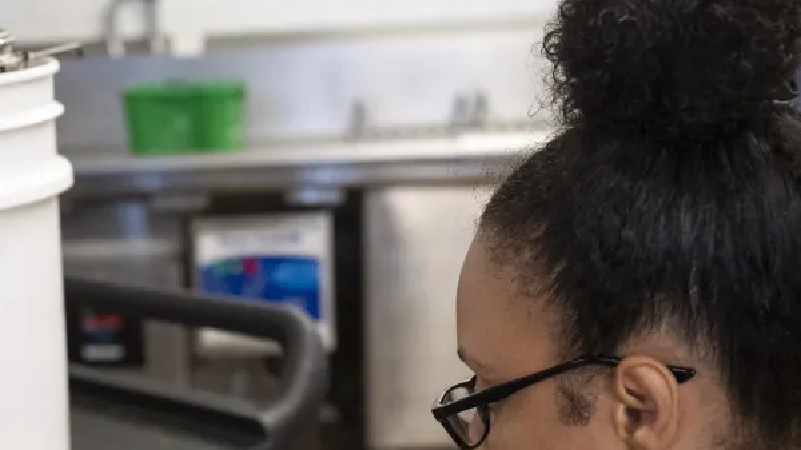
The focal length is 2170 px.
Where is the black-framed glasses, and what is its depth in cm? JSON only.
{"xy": [481, 402], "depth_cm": 131.4}
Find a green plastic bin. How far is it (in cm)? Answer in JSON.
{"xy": [187, 116], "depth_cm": 349.5}
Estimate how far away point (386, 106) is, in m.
3.837
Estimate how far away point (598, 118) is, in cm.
125.2
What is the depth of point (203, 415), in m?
1.680
